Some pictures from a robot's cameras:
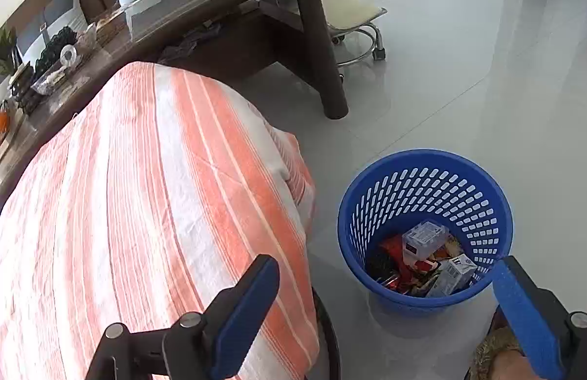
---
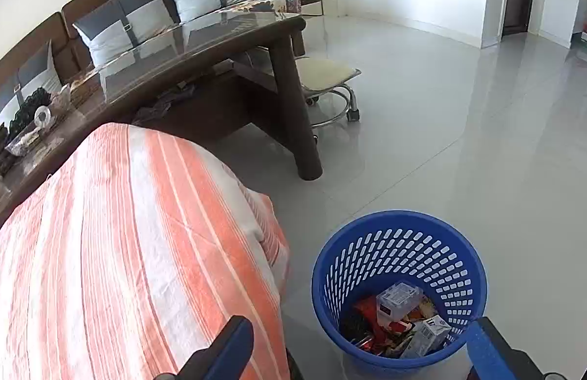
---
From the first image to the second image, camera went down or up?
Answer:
Up.
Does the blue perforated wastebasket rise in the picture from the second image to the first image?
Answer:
Yes.
